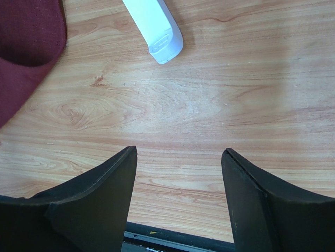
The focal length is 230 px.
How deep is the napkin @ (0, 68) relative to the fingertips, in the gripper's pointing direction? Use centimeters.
19cm

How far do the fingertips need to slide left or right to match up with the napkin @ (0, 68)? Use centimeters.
left: 26cm

